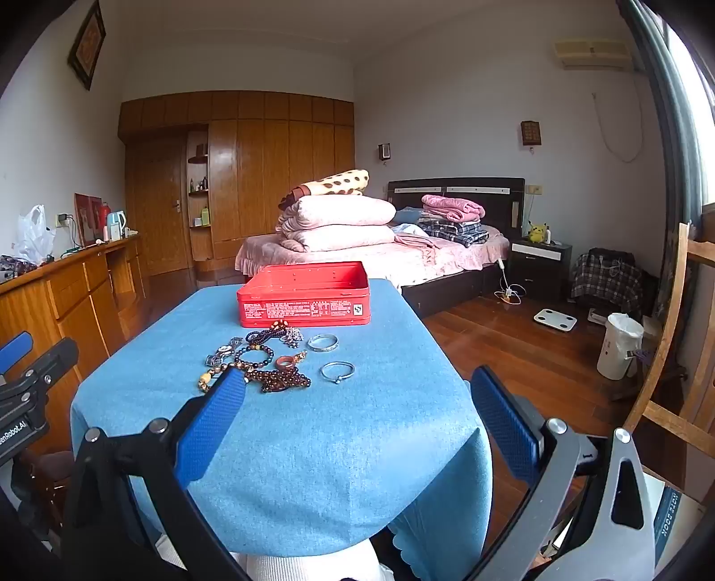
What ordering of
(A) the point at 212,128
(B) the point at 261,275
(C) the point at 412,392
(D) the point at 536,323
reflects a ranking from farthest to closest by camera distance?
(A) the point at 212,128, (D) the point at 536,323, (B) the point at 261,275, (C) the point at 412,392

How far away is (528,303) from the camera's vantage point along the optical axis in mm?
1904

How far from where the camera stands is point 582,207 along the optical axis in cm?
167.9

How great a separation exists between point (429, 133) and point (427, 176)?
555 millimetres

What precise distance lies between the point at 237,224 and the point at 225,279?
82.0 cm

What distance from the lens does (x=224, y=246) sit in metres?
3.344

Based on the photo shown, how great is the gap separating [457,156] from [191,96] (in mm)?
3499

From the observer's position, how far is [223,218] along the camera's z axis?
3232 mm

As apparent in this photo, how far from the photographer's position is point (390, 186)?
3.565m

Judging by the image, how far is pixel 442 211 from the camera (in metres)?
1.948

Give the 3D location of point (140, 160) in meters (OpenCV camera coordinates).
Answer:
(-3.147, -1.915, 2.670)

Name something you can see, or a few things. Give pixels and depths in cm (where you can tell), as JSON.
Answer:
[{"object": "dark bead string", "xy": [277, 380]}, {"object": "silver bangle", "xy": [322, 343]}, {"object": "thin silver bracelet", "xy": [338, 371]}, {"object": "scale", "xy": [554, 320], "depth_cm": 152.6}, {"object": "blue cloth", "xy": [322, 429], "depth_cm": 25.3}, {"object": "open red tin box", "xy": [306, 294], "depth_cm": 47.3}]

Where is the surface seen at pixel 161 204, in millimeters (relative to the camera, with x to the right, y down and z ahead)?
(-2858, -1293, 3071)

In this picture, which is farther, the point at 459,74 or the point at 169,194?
the point at 169,194

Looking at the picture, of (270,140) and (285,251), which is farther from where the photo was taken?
(270,140)

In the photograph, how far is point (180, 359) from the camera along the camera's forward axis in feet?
1.200

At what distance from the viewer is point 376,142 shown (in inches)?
142.79

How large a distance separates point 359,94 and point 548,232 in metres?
3.645
